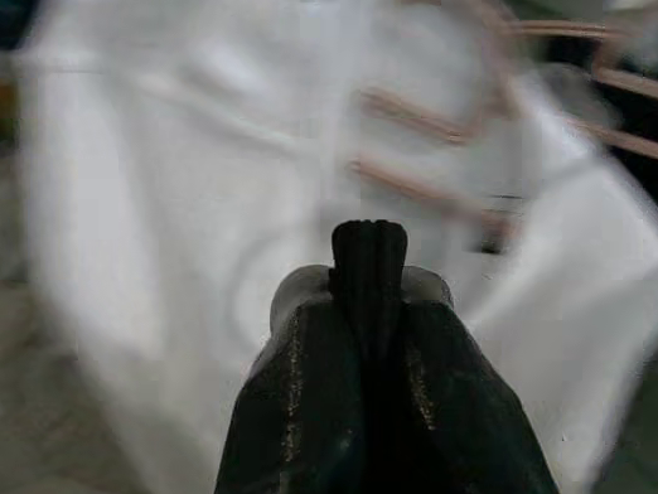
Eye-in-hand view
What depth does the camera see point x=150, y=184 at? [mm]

303

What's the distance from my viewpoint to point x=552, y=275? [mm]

279

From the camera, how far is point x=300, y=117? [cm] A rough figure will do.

26

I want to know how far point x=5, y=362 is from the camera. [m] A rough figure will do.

0.84

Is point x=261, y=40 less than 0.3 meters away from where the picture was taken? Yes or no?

yes

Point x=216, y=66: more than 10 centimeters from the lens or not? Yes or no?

yes

